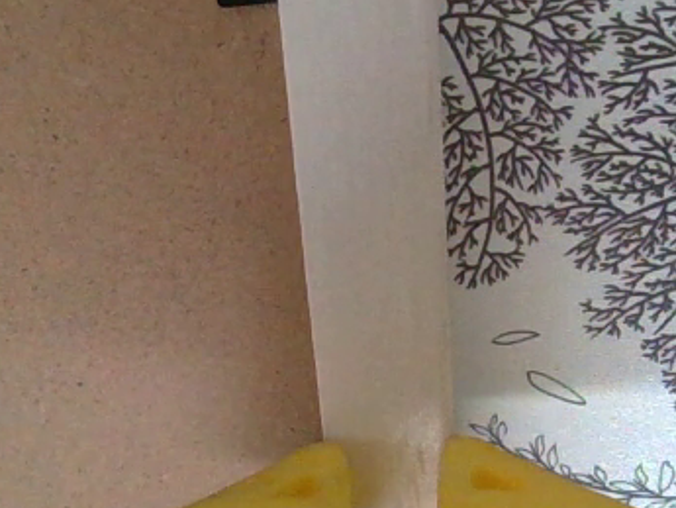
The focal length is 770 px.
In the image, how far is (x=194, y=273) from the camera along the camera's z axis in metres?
0.10

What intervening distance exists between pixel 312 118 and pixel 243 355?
36 millimetres

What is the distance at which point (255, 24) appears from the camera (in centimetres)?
8.6

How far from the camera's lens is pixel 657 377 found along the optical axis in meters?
0.10

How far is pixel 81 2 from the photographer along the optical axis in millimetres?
88

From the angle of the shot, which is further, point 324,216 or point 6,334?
point 6,334

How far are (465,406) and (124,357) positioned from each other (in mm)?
47

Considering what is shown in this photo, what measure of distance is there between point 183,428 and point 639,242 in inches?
2.61

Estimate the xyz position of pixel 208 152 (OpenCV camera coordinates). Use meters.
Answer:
(-0.016, -0.012, 0.093)

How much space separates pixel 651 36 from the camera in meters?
0.08

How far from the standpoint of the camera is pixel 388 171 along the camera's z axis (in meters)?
0.08

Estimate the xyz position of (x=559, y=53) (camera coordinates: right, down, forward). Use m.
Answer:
(0.026, -0.023, 0.086)

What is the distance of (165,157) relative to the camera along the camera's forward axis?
0.09m

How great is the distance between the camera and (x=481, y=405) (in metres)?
0.11

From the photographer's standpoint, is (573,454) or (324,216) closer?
(324,216)

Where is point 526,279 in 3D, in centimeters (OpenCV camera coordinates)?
(2.4, 0.3, 9.9)

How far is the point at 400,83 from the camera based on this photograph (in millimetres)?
80

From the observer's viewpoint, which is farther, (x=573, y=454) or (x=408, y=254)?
(x=573, y=454)

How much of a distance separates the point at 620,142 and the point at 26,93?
0.236 ft

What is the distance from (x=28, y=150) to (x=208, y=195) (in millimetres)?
23

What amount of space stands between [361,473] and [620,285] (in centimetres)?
4.1
